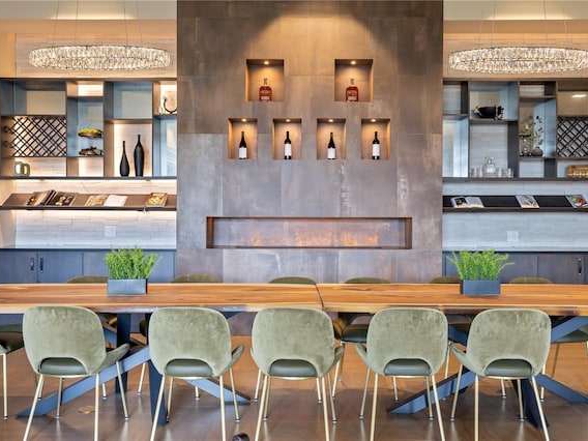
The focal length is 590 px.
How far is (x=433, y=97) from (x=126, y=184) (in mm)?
3622

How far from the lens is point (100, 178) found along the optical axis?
21.7ft

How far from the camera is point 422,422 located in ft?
11.9

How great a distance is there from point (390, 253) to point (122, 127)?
345 cm

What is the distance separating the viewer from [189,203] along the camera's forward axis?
6.22 meters

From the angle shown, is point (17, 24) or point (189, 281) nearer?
point (189, 281)

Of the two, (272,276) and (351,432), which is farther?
(272,276)

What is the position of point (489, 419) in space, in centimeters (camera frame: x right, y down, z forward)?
(123, 126, 367)

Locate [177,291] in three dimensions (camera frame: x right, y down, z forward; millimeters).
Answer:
(-788, 480, 3994)

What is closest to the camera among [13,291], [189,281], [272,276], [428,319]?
[428,319]

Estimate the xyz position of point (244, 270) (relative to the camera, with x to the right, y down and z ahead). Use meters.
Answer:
(-0.52, 0.53, 6.18)

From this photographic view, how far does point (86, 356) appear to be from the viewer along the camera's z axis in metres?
3.26

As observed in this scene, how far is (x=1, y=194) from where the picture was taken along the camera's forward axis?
6.76 metres

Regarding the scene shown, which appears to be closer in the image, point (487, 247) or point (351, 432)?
point (351, 432)

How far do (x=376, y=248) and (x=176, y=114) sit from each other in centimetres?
264

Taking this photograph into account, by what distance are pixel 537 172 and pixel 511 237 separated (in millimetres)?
818

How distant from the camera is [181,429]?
11.6 ft

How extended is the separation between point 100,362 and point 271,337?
980 mm

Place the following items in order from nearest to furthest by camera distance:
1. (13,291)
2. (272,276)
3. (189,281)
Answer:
(13,291), (189,281), (272,276)

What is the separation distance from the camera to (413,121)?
615cm

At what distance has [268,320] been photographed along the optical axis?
3184mm

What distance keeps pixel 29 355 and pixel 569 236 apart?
19.4ft

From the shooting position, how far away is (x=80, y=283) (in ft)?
15.2
